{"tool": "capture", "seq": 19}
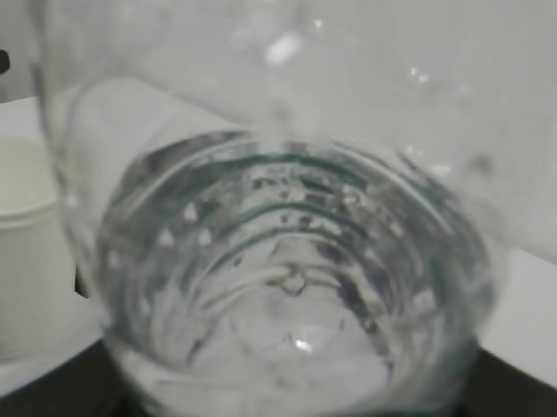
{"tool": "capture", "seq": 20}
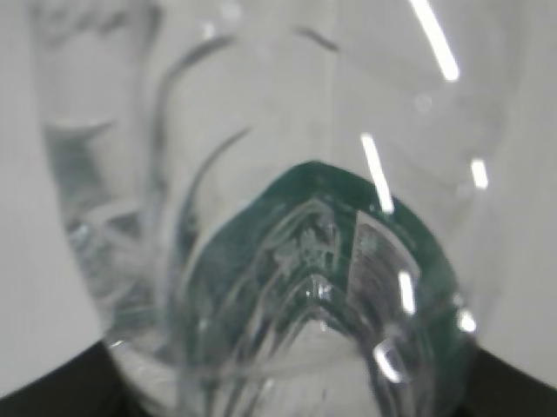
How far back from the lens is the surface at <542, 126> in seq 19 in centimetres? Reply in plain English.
From the lens, the surface at <542, 126> in seq 19 is about 44.3 cm away.
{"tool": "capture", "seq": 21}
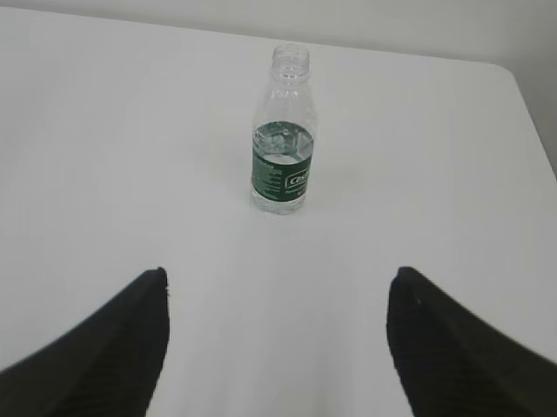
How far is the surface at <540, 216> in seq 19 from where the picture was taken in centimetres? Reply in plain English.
Looking through the camera, the surface at <540, 216> in seq 19 is about 48.3 cm away.
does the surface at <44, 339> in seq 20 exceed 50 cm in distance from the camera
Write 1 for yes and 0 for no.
0
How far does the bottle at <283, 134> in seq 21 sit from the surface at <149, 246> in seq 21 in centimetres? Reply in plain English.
The segment joining the surface at <149, 246> in seq 21 and the bottle at <283, 134> in seq 21 has a length of 17.0 cm.
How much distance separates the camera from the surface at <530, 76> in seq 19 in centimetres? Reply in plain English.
Measured from the camera, the surface at <530, 76> in seq 19 is 42.9 cm away.
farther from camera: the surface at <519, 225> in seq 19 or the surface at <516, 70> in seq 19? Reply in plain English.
From the camera's viewpoint, the farther of the surface at <519, 225> in seq 19 and the surface at <516, 70> in seq 19 is the surface at <519, 225> in seq 19.
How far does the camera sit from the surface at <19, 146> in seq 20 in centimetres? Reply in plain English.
The camera sees the surface at <19, 146> in seq 20 at a depth of 35.0 cm.
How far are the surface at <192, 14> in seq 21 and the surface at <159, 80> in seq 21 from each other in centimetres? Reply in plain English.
Between the surface at <192, 14> in seq 21 and the surface at <159, 80> in seq 21, the distance is 15.8 cm.
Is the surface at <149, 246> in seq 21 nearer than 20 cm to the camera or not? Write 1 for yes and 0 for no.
0
